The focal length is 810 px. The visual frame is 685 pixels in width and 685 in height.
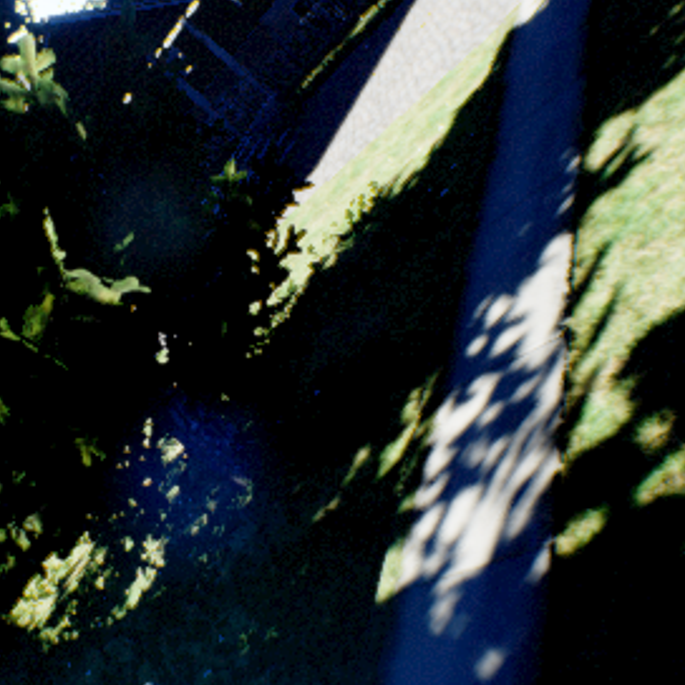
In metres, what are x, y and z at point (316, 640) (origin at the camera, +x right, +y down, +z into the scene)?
(-0.22, 2.10, 5.77)

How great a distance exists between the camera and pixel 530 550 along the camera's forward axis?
15.7ft

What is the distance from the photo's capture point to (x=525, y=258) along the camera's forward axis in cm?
715

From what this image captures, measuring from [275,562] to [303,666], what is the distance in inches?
50.4

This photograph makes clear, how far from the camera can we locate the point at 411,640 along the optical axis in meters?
4.99

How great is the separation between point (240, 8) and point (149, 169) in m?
35.6

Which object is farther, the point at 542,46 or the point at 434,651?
the point at 542,46

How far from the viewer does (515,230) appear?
25.1 ft

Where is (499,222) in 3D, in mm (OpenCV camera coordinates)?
(1383, -1119, 8004)

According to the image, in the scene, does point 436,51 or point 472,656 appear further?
point 436,51

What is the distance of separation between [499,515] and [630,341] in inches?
52.1

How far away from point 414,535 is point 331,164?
38.0 feet

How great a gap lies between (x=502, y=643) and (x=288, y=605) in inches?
93.3

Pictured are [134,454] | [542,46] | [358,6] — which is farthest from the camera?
[358,6]

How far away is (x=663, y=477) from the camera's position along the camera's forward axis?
446 cm

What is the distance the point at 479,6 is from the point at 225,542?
11.1 metres

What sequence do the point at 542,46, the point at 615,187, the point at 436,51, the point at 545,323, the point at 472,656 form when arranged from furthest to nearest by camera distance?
the point at 436,51
the point at 542,46
the point at 615,187
the point at 545,323
the point at 472,656

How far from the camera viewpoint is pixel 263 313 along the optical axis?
8.03 metres

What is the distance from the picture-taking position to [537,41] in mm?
10741

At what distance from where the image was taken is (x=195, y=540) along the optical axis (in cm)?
869

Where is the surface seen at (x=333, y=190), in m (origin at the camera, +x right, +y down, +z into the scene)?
(-0.25, -2.73, 14.69)

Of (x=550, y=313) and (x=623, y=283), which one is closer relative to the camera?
(x=623, y=283)

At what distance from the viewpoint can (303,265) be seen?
12925 mm
